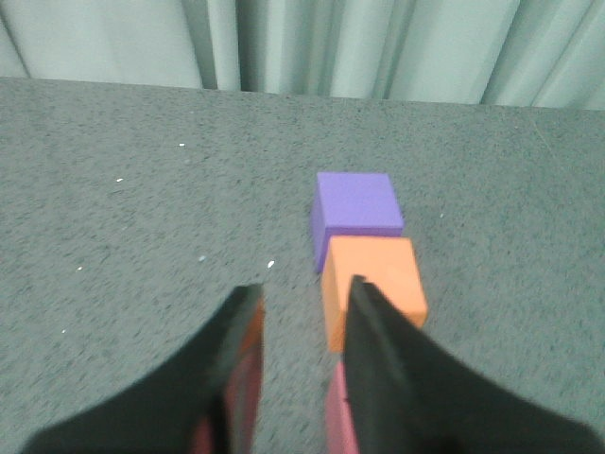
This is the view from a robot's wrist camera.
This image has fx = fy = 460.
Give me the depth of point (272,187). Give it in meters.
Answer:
About 0.452 meters
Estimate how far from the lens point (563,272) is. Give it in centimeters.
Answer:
About 40.9 centimeters
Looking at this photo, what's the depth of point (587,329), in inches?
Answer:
About 14.5 inches
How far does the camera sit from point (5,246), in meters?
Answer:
About 0.376 meters
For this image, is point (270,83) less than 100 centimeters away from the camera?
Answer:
Yes
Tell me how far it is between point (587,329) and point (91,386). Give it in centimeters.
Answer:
About 36.9 centimeters
